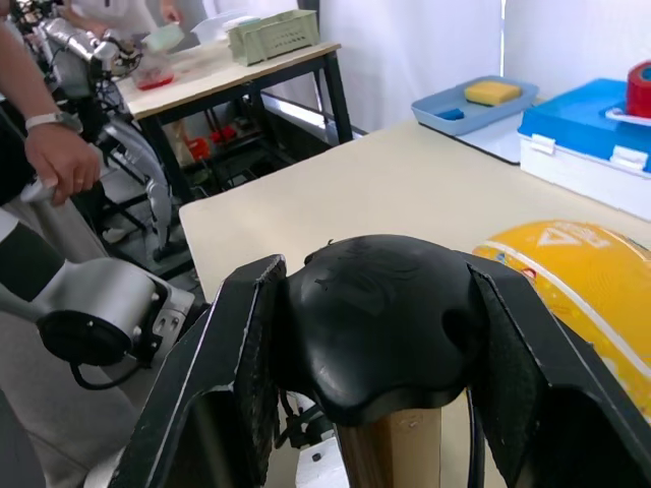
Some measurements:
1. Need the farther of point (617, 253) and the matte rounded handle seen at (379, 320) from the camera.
point (617, 253)
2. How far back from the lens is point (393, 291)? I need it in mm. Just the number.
74
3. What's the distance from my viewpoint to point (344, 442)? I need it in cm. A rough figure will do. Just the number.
8
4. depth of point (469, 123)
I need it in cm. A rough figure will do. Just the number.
77
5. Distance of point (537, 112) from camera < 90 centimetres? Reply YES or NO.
YES.
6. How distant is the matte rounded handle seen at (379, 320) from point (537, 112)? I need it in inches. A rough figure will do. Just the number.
24
